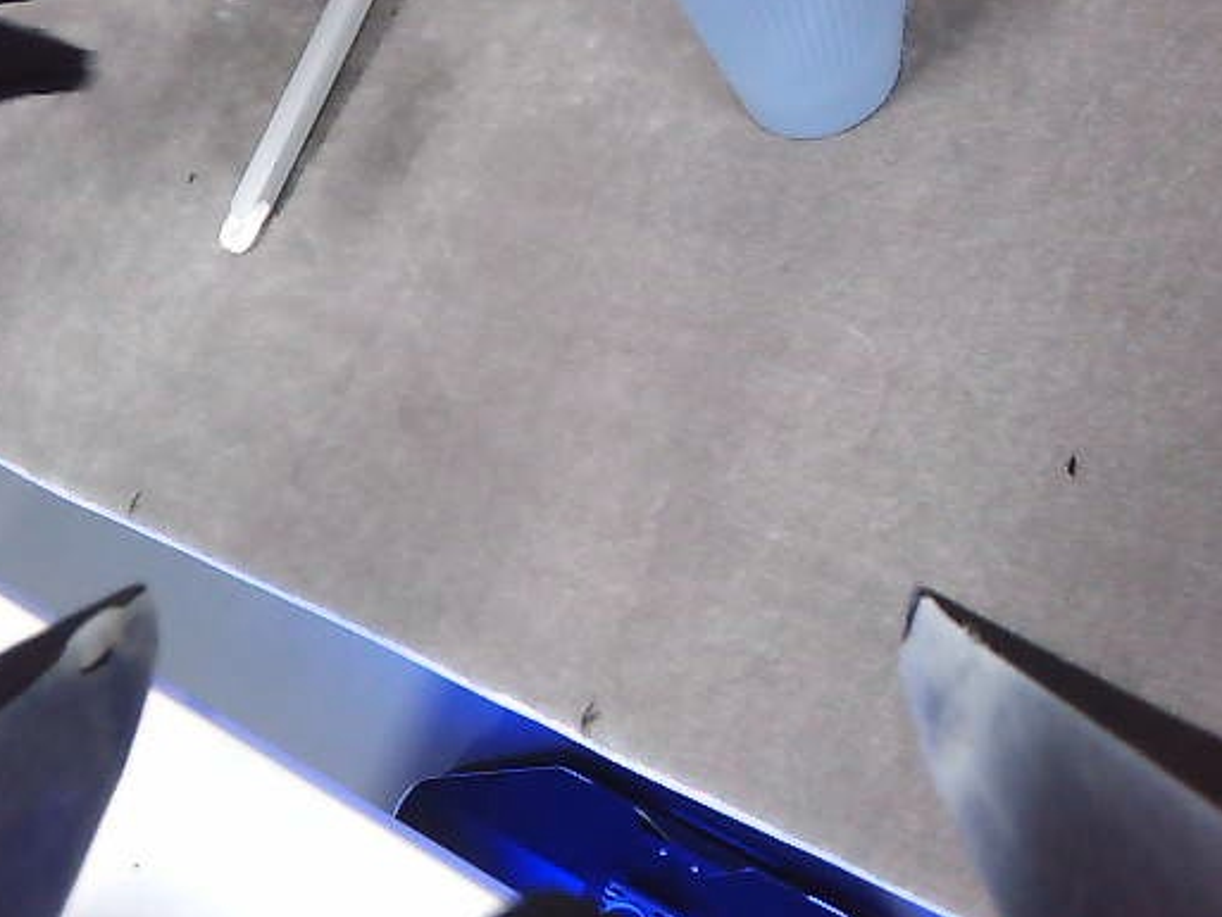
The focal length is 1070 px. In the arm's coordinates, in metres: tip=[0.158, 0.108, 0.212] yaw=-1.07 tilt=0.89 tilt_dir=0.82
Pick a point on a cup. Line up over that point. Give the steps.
Cup: pixel (794, 15)
Where the gripper would land: (785, 798)
Gap right in the image ≈ 0.035 m
Gap up in the image ≈ 0.203 m
Image right, in the arm's axes = (cos(yaw), sin(yaw)) = (cos(-1.07), sin(-1.07)) = (0.480, -0.877)
Image up, in the arm's axes = (-sin(yaw), cos(yaw)) = (0.877, 0.480)
Move = gap right · image right + gap up · image up = 0.035 · (0.480, -0.877) + 0.203 · (0.877, 0.480) = (0.195, 0.067) m
Target = tip + move = (0.158, 0.108) + (0.195, 0.067) = (0.353, 0.175) m
Distance to move = √(0.195² + 0.067²) = 0.206 m
Lined up before the move (within 0.02 m)? 0.206 ≥ 0.02, so no
